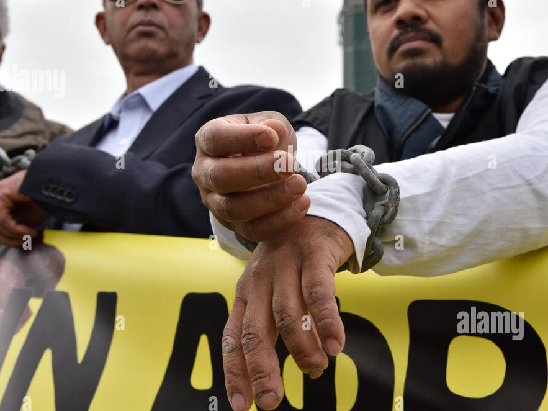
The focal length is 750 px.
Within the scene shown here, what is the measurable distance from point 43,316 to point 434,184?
58.1 inches

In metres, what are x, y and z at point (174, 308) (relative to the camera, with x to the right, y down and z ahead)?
(-0.29, 0.30, 2.18)

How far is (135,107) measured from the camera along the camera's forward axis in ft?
10.5

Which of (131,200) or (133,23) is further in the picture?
(133,23)

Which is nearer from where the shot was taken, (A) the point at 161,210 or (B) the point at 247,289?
(B) the point at 247,289

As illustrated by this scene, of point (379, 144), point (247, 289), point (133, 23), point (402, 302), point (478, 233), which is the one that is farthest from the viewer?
point (133, 23)

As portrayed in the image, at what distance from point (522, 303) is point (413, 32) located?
42.0 inches

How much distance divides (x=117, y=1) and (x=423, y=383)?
2290mm

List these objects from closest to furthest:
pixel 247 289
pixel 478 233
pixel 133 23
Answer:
1. pixel 247 289
2. pixel 478 233
3. pixel 133 23

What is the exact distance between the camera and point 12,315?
252cm

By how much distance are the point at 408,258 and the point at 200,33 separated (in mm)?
2504

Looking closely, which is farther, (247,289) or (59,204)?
(59,204)

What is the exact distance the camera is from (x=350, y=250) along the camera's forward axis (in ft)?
4.42

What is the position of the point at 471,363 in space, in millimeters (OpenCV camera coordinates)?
(462, 370, 1742)

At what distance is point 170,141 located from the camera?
8.95ft

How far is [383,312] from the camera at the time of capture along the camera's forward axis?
1894 mm

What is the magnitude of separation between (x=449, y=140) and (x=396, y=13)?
518 mm

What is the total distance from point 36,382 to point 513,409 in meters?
1.41

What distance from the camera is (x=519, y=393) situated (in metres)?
1.67

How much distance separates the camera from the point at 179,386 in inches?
82.3

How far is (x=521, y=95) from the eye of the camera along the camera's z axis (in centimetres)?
217

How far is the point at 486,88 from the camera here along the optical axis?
2243mm

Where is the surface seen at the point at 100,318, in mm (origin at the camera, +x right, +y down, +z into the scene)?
(-534, 346, 2340)
